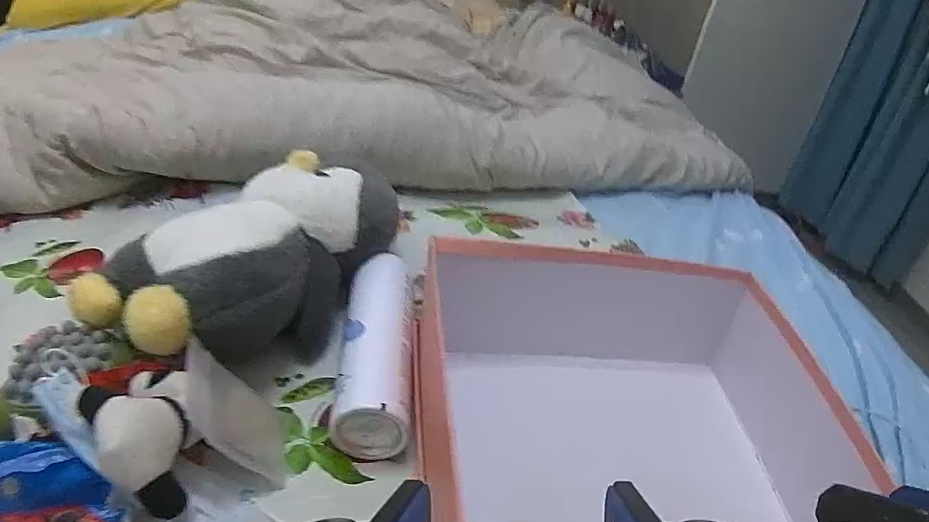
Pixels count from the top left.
Suppose the picture is mirrored left-to-right. Is the blue packet at (37, 495) then to the right or left of the white can at (376, 360)? Format: JSON
Answer:
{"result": "right"}
Taking max over x of the image's centre point and the blue packet at (37, 495), which would be picked, the object or the centre? Format: JSON
Answer:
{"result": "the centre"}
Cropping away the lower part of the picture bit by bit, which of the white can at (376, 360) or the blue packet at (37, 495) is the last to remain? Format: JSON
Answer:
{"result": "the white can"}
